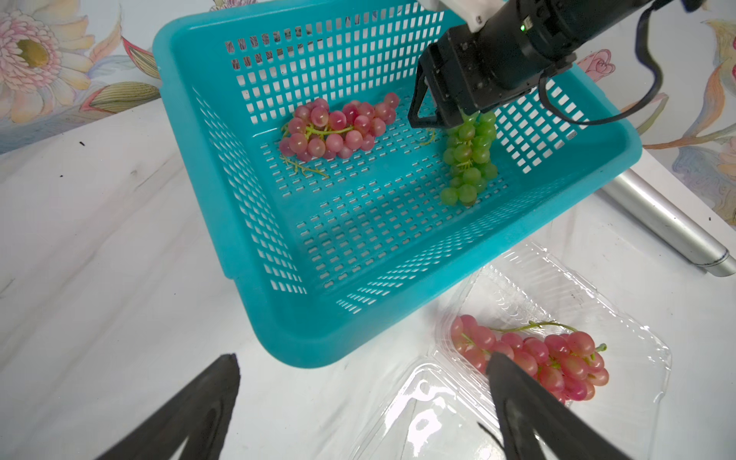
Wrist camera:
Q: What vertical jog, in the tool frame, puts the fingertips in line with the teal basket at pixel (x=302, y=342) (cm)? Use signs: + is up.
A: -2.2
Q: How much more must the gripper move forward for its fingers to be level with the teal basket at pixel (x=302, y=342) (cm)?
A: 3.0
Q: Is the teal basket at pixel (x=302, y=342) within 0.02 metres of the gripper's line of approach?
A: No
